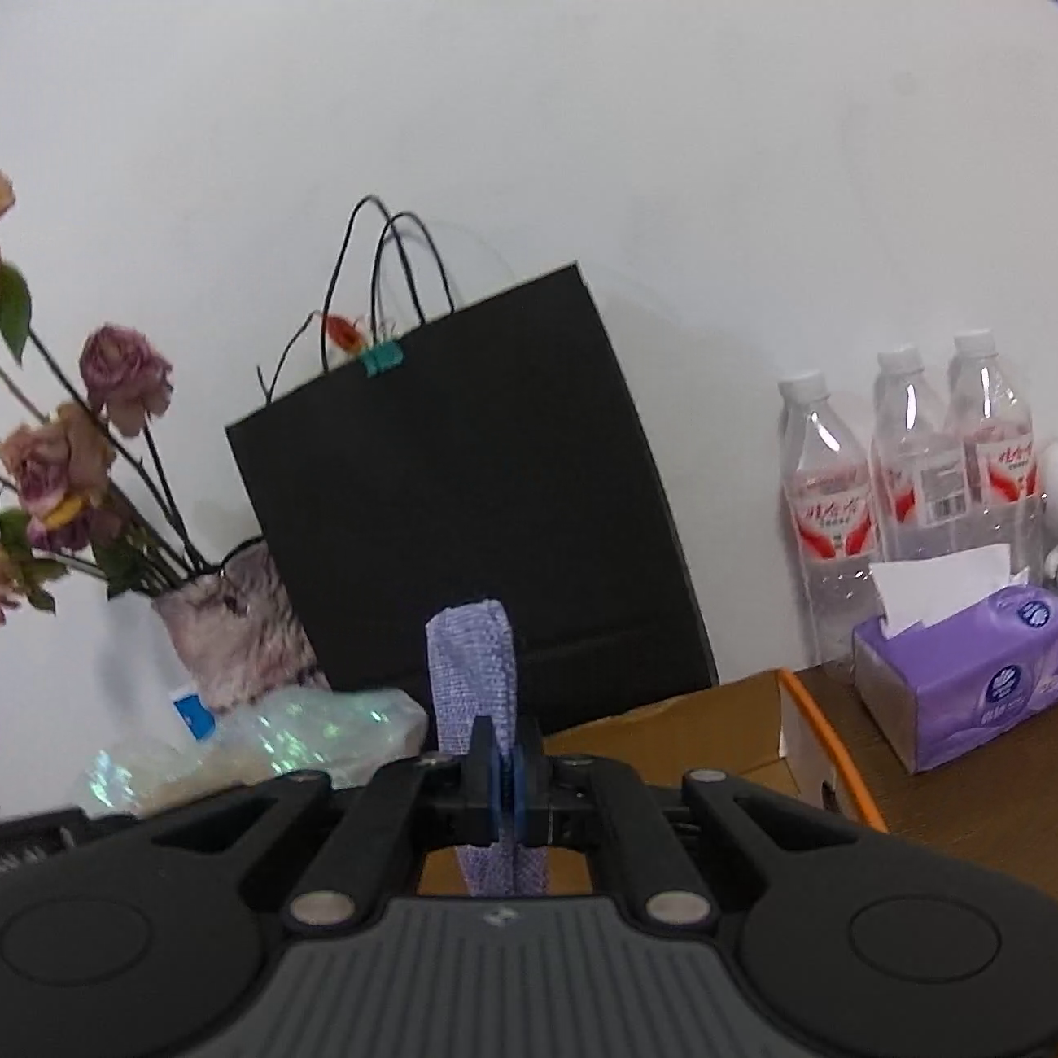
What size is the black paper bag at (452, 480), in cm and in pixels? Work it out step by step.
Actual size: about 25.3 cm
Endpoints: (398, 339), (550, 731)
Apparent size = sqrt((550 - 398)^2 + (731 - 339)^2) = 420 px
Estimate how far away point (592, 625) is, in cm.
34.5
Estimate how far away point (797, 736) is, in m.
0.31
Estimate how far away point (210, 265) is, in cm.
42.9
